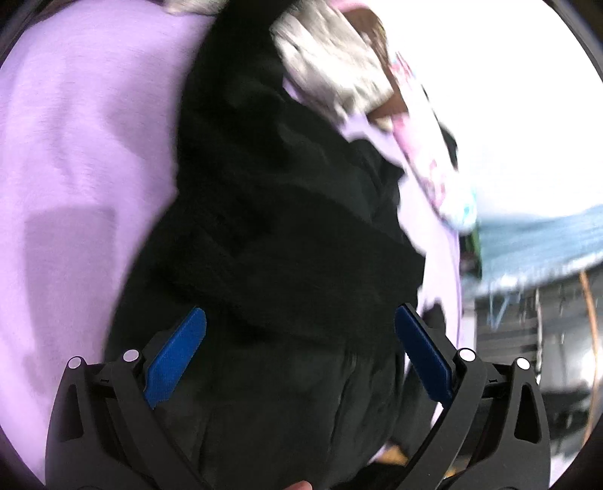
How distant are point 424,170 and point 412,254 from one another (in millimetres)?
564

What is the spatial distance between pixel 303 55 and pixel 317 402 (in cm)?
52.8

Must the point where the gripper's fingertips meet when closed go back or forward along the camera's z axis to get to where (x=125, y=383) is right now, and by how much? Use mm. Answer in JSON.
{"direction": "back", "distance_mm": 83}

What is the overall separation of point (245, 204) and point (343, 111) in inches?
11.04

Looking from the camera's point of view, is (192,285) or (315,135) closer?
(192,285)

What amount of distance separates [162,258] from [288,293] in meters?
0.12

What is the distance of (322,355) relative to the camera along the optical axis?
0.25m

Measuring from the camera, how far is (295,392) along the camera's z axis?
21.4 cm

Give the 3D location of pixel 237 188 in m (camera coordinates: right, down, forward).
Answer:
(-0.050, -0.049, 0.187)

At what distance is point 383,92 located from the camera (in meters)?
0.48

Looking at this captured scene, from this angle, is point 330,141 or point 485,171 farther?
point 485,171

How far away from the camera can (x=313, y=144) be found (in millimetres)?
278

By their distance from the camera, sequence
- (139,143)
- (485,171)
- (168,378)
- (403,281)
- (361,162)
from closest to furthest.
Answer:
1. (168,378)
2. (139,143)
3. (361,162)
4. (403,281)
5. (485,171)

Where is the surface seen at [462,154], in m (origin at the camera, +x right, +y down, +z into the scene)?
(1.023, -0.568, 1.094)

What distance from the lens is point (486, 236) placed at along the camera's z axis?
55.80 inches

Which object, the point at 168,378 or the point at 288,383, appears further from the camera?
the point at 288,383

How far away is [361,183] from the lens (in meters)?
0.36

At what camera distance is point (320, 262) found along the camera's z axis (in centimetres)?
26.4

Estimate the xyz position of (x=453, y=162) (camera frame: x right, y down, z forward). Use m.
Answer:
(0.855, -0.457, 1.004)

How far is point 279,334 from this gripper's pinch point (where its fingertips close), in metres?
0.09

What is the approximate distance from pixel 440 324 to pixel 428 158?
646mm

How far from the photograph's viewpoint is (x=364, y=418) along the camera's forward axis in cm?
30.7

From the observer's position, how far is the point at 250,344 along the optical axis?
184 millimetres

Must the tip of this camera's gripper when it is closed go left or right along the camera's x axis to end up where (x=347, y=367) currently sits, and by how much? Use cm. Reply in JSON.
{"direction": "right", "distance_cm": 6.8}

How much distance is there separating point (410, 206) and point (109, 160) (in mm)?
760

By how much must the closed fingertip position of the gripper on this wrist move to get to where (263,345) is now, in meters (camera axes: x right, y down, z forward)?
(-0.030, 0.054, 0.062)

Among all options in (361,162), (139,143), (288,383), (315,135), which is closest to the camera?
(139,143)
